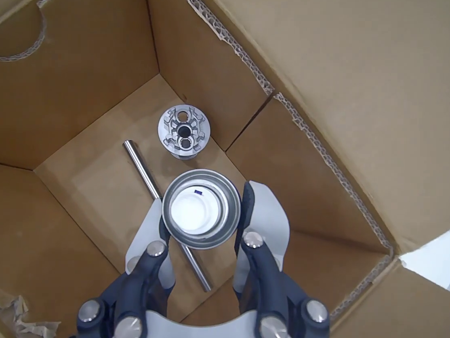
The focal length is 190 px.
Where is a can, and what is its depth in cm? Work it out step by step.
Position in the image: (201, 202)
Opposite edges: (201, 169), (201, 249)
Size in the image = 249 - 169 = 80 px
Real size ≈ 4.0 cm
Depth = focal length * real size / size in the image = 190 * 4.0 / 80 = 9.5 cm
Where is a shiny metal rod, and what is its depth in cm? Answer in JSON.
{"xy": [129, 145], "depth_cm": 25.2}
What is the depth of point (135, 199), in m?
0.263
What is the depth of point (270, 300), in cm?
6.5
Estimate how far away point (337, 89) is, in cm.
11.7
